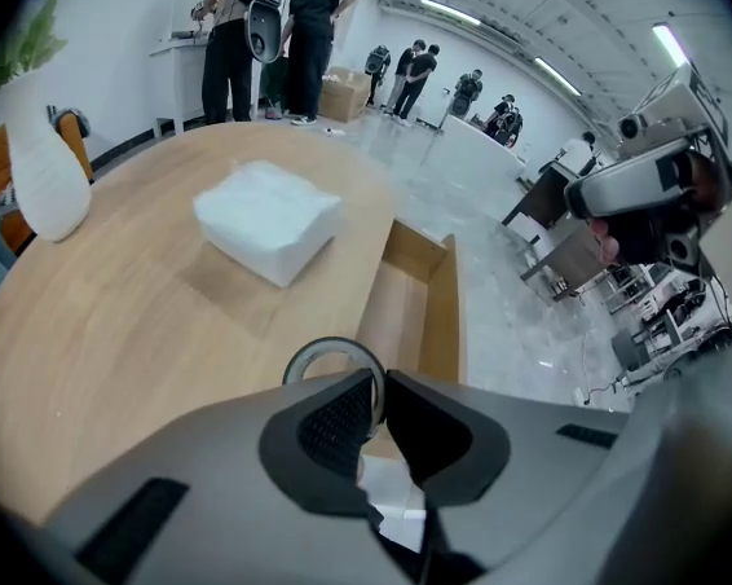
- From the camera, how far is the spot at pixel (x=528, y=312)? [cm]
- Around 97.8 cm.
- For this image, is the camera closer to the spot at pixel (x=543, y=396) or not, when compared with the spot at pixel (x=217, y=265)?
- No
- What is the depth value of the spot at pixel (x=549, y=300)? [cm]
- It's about 112.6 cm away.
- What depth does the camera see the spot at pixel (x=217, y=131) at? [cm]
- About 28.0 cm from the camera.
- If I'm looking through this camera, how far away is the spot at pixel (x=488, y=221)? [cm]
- Close to 146.0 cm.
